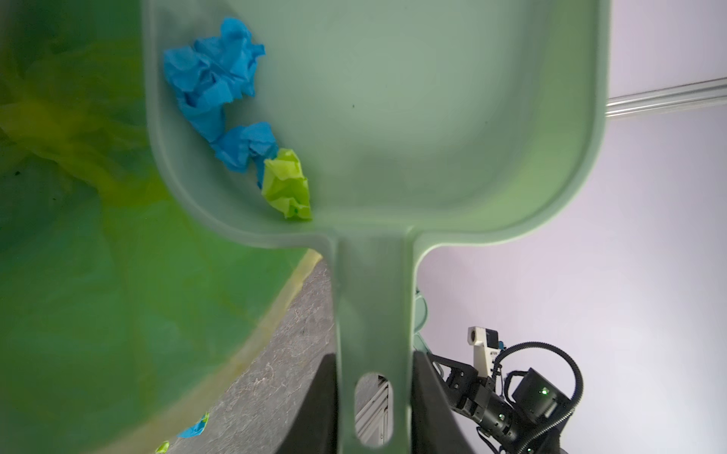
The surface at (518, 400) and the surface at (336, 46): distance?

53.8 cm

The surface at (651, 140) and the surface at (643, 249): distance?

24.0 cm

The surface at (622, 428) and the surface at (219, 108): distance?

94.8 cm

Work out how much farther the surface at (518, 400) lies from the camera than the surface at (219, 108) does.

32.5 cm

